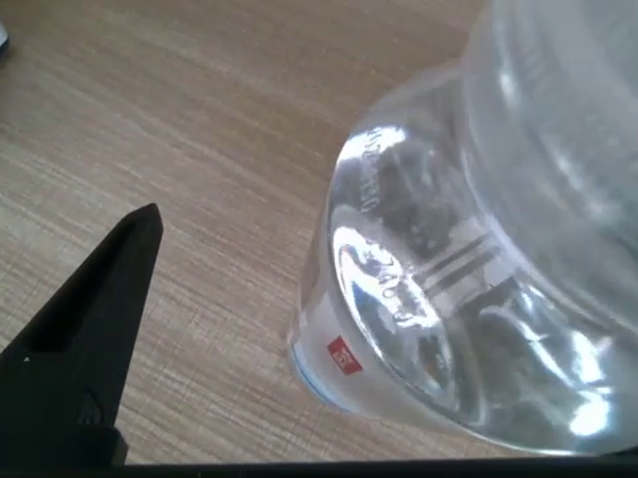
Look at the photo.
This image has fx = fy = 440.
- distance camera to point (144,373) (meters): 0.193
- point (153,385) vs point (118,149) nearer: point (153,385)
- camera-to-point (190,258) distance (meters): 0.212
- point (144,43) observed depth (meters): 0.241
